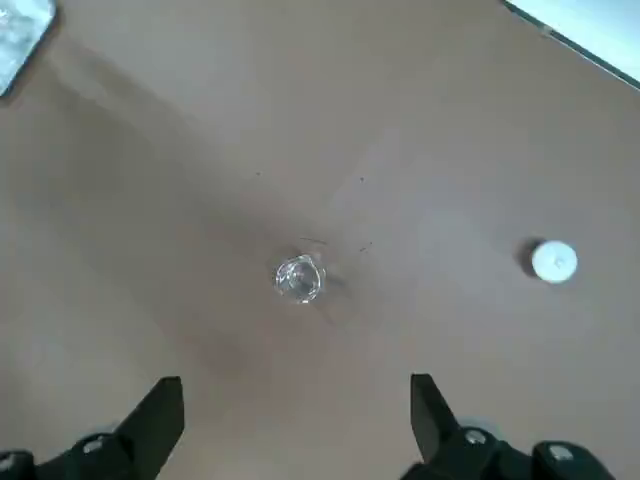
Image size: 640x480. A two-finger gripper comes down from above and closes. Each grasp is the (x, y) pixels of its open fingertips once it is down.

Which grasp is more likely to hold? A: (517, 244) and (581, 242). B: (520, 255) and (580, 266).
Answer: B

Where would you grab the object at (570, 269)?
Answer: [[546, 288], [554, 232]]

